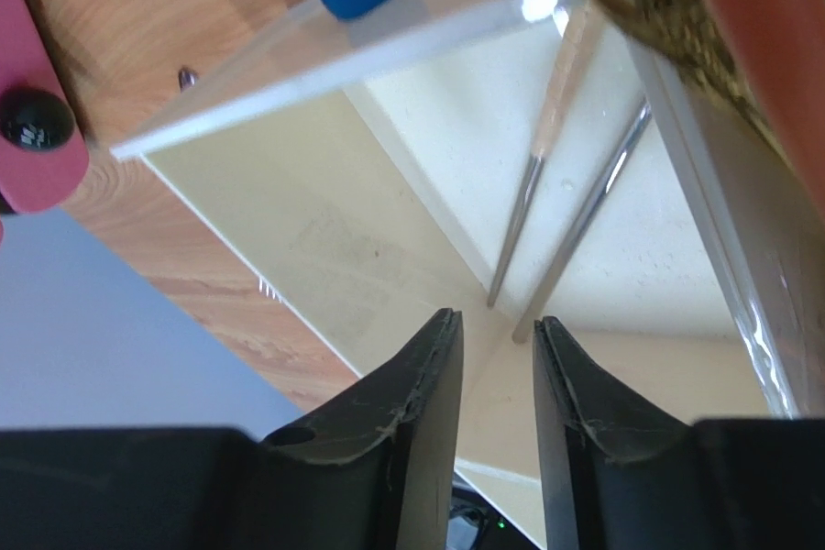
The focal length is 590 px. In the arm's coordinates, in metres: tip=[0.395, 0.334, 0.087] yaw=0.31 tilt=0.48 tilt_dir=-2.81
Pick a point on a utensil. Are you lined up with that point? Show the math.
Utensil: pixel (582, 42)
Spot straight below the gripper: (588, 166)
Error right in the image ≈ -0.006 m
Error up in the image ≈ 0.042 m
Image right, in the arm's axes = (cos(yaw), sin(yaw)) = (cos(0.31), sin(0.31)) = (0.952, 0.305)
Image up, in the arm's axes = (-sin(yaw), cos(yaw)) = (-0.305, 0.952)
Move = error right · image right + error up · image up = -0.006 · (0.952, 0.305) + 0.042 · (-0.305, 0.952) = (-0.019, 0.038) m
Goal = tip + move = (0.395, 0.334) + (-0.019, 0.038) = (0.376, 0.372) m
Distance to move = √((-0.019)² + 0.038²) = 0.042 m
Lined up (within 0.02 m)? 0.042 ≥ 0.02, so no
